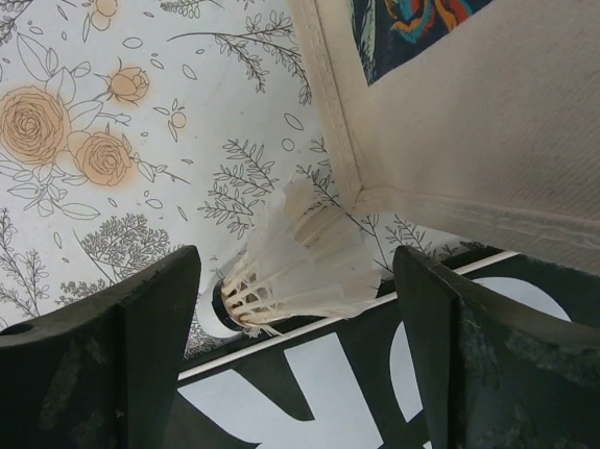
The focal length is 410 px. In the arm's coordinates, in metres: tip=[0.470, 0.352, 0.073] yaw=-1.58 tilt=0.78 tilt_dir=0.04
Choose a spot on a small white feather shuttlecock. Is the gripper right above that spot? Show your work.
Small white feather shuttlecock: pixel (300, 262)
Where the gripper would land: (293, 256)
Gap right in the image ≈ 0.002 m
Gap up in the image ≈ -0.002 m
Image right, in the arm's axes = (cos(yaw), sin(yaw)) = (cos(-1.58), sin(-1.58)) = (-0.009, -1.000)
Image up, in the arm's axes = (-sin(yaw), cos(yaw)) = (1.000, -0.009)
Move = gap right × image right + gap up × image up = 0.002 × (-0.009, -1.000) + (-0.002) × (1.000, -0.009) = (-0.002, -0.002) m
Target = tip + move = (0.470, 0.352) + (-0.002, -0.002) = (0.468, 0.350) m
Length of the move = √((-0.002)² + (-0.002)²) = 0.003 m
Lined up (within 0.02 m)? 0.003 < 0.02, so yes
